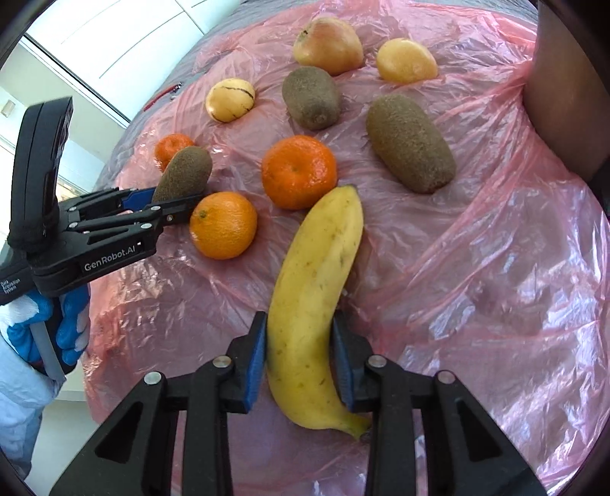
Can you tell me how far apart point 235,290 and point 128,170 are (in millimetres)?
305

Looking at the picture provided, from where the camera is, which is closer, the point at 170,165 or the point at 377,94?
the point at 377,94

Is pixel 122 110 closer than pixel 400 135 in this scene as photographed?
No

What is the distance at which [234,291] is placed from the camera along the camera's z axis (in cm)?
13.8

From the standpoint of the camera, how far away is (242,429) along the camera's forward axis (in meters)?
0.101

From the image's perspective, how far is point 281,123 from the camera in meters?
0.168

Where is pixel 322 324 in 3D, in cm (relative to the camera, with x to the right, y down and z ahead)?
(1.0, 2.9, 9.6)

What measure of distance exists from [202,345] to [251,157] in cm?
14.0

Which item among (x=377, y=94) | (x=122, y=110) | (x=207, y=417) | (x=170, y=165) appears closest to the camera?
(x=207, y=417)

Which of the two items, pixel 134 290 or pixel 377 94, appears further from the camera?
pixel 134 290

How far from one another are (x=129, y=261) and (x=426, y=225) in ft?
0.513

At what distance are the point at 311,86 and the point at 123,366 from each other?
0.911ft

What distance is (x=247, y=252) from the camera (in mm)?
148

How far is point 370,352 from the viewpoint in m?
0.080

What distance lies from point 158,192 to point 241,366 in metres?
0.159

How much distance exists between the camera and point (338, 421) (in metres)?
0.085

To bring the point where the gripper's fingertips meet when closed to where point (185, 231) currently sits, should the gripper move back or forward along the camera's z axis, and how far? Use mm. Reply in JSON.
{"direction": "forward", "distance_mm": 37}

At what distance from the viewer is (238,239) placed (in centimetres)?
13.7

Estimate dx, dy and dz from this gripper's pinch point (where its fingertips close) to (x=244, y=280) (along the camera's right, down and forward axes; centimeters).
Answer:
(-3.4, -2.2, 1.2)

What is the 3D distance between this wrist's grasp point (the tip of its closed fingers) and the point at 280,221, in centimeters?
6.1

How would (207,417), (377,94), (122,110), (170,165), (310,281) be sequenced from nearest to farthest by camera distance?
(207,417)
(310,281)
(377,94)
(170,165)
(122,110)

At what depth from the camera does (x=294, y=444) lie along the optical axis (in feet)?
0.297

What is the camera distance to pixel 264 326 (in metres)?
0.101

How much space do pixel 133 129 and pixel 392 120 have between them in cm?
53.0

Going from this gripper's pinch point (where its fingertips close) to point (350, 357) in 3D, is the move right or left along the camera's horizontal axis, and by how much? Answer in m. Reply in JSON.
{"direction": "right", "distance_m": 0.018}

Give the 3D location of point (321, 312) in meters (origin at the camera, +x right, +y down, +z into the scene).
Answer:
(0.010, 0.024, 0.097)

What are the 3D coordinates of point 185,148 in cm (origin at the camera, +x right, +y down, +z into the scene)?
(-9.3, -8.9, 16.4)
